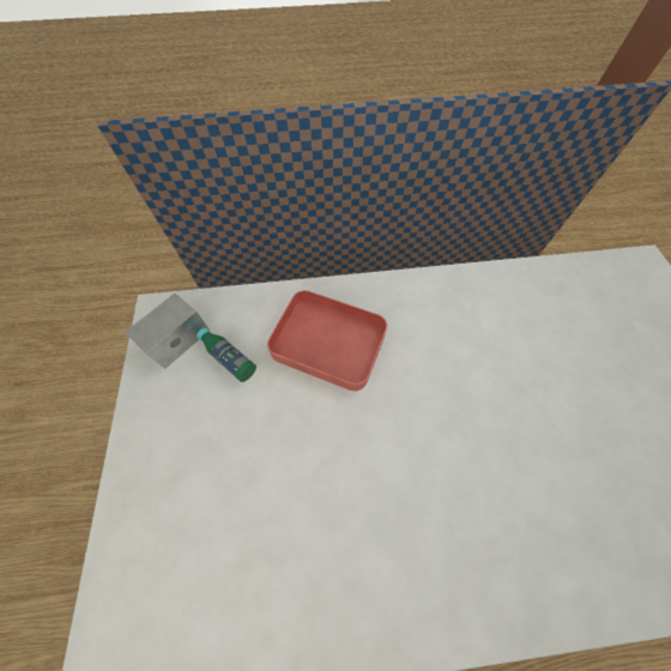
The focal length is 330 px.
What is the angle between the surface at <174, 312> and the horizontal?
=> 0 degrees
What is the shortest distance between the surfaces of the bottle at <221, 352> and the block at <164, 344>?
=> 0.010 m
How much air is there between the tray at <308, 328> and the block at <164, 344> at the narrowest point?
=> 0.163 m
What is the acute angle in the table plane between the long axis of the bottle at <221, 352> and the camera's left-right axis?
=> 40 degrees
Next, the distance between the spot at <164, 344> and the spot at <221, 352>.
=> 0.120 m
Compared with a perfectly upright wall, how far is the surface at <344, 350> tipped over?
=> 90 degrees
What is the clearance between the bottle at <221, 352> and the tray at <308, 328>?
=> 0.041 m
